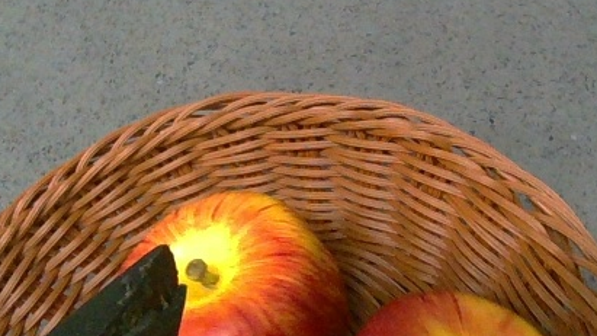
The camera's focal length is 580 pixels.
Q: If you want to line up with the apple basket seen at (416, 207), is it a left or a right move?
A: right
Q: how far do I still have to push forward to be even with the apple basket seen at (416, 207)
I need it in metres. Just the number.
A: 0.095
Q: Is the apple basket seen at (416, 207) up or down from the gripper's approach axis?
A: down
